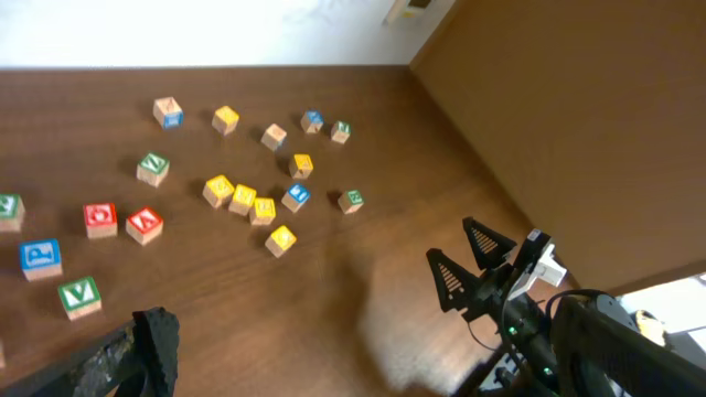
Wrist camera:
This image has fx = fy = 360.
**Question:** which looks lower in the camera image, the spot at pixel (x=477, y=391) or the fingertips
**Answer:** The spot at pixel (x=477, y=391).

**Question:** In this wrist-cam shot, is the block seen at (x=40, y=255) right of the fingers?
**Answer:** No.

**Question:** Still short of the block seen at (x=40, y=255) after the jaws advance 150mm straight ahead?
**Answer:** Yes.

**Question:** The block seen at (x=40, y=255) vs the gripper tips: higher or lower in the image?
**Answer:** Higher.

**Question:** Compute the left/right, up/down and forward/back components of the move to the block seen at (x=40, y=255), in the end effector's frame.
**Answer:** 333mm to the left; 147mm down; 241mm forward.

